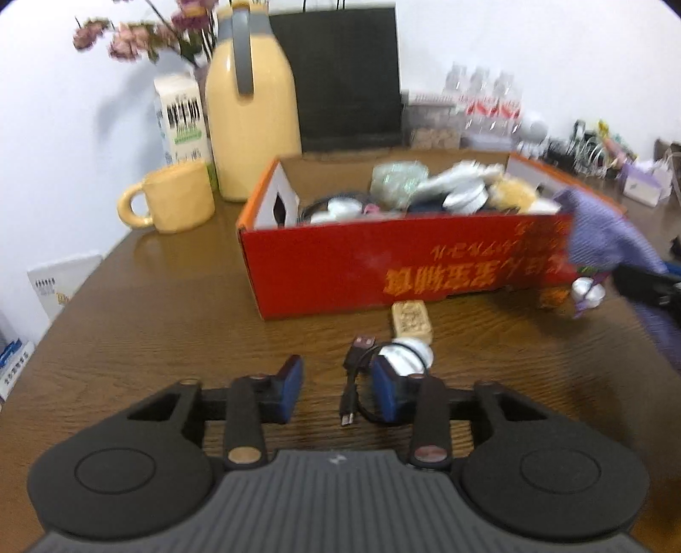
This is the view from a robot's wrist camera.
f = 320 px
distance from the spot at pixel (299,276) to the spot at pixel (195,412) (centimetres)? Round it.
13 cm
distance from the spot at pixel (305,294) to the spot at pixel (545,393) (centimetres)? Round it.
17 cm
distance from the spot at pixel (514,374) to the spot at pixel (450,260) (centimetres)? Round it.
9 cm
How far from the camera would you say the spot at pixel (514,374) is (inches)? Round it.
7 in
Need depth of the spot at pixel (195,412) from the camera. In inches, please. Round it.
3 in
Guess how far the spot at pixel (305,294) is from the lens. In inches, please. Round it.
8 in
